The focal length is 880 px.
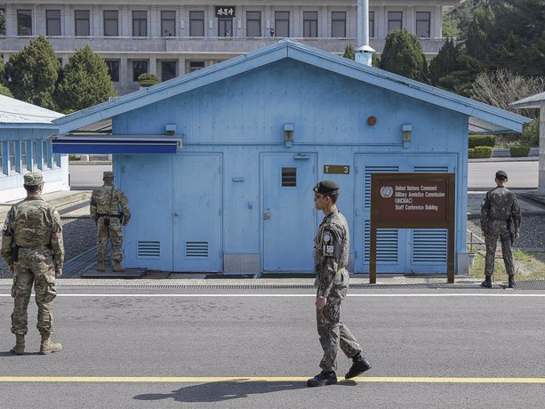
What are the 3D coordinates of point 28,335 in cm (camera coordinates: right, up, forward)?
(-292, -157, 1055)

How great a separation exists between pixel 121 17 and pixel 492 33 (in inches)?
1142

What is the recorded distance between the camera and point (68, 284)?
14533 mm

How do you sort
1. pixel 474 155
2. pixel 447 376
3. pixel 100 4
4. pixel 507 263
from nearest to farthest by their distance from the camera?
1. pixel 447 376
2. pixel 507 263
3. pixel 474 155
4. pixel 100 4

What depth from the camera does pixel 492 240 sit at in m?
13.9

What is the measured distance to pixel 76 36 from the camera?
7088 cm

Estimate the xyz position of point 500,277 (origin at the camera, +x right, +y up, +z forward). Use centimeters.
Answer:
(390, -125, 1504)

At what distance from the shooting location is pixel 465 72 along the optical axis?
193 feet

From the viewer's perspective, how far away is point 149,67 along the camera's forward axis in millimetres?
71130

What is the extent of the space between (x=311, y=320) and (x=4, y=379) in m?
4.20

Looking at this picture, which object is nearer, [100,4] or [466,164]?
[466,164]

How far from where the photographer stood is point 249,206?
15.9m

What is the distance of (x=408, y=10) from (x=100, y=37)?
24.7 metres

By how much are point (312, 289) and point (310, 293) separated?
464 mm

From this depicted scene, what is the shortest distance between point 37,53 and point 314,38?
22.1 m

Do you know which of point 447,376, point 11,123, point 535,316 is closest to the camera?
point 447,376

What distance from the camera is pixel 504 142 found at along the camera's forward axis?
59367 mm

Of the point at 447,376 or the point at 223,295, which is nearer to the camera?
the point at 447,376

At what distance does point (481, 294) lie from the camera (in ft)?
43.7

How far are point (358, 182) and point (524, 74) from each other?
47.4 m

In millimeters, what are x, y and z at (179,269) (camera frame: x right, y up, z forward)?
(-1691, -1184, 15962)

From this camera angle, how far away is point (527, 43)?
6221 cm

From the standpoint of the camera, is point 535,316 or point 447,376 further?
point 535,316
